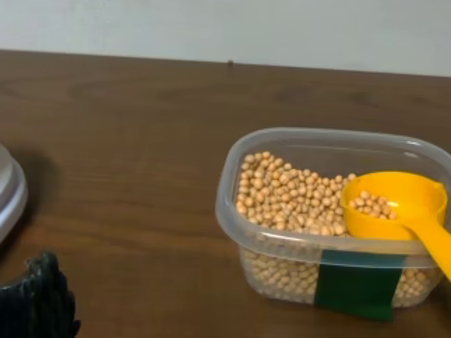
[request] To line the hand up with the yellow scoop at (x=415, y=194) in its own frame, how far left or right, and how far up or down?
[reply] The gripper should go 8.5 centimeters right and 8.7 centimeters down.
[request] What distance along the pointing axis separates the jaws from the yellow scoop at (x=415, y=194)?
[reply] Approximately 18.5 centimeters.
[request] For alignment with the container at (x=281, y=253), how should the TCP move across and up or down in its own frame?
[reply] To line the gripper up with the container at (x=281, y=253) in its own frame, it should move 0.3 centimeters left and 8.5 centimeters down.
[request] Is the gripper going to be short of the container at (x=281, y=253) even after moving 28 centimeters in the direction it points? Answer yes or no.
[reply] No.
